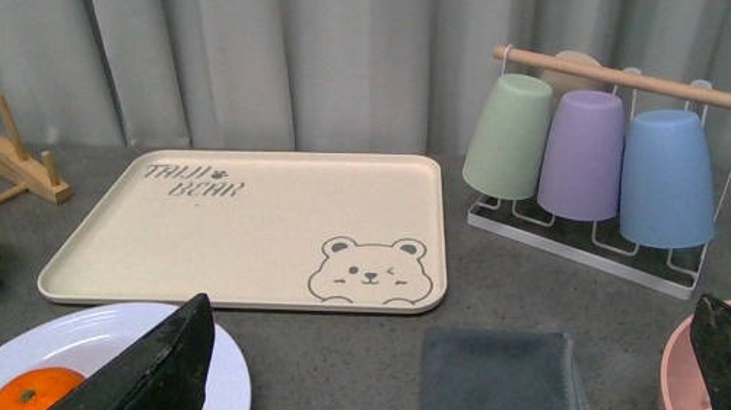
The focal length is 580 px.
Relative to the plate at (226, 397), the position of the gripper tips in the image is higher.
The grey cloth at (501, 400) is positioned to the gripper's right.
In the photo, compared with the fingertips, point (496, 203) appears higher.
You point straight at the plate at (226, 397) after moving 12.5 cm to the left and 26.7 cm down.
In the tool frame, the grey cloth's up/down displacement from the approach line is 28.8 cm down.
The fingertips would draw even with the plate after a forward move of 19.7 cm.
